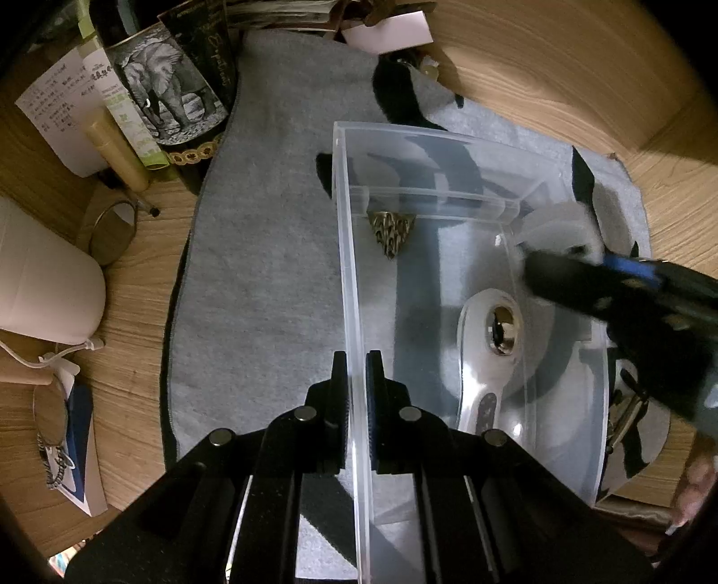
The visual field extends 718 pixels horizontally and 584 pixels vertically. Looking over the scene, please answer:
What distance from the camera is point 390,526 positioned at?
0.142m

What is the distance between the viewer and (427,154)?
0.489 ft

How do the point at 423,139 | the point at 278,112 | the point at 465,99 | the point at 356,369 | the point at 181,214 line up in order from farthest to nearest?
the point at 465,99, the point at 181,214, the point at 278,112, the point at 423,139, the point at 356,369

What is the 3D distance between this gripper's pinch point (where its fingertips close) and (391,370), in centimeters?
4.9

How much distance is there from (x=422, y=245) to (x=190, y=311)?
0.175 metres

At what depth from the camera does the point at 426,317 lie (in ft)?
0.600

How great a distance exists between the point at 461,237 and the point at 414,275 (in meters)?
0.054

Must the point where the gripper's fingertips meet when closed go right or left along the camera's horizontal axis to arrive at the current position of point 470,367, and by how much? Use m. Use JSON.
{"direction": "right", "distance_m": 0.067}

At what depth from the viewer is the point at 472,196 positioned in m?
0.192

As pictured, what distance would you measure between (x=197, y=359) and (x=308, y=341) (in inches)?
3.14

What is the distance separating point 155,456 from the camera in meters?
0.142

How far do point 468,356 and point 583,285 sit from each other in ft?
0.299

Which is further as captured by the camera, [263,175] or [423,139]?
[263,175]

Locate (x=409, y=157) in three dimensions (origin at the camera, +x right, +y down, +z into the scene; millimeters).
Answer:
(31, -80, 152)

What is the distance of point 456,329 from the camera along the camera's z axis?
0.601ft

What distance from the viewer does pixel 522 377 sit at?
177mm

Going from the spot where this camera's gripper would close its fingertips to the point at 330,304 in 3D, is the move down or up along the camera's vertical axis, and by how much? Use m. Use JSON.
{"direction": "up", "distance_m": 0.026}

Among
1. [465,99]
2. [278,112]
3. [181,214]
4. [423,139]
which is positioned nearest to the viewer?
[423,139]

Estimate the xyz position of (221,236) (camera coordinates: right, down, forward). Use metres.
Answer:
(-0.101, -0.040, 0.182)

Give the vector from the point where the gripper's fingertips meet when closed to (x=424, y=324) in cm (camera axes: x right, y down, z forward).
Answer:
(4.4, -1.2, 5.1)

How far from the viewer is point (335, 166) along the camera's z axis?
4.96 inches

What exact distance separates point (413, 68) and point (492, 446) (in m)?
0.244

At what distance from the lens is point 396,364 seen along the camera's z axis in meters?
0.173

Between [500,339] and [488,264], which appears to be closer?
[500,339]

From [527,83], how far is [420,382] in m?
0.365

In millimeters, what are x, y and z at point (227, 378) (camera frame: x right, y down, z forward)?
(-86, 57, 159)
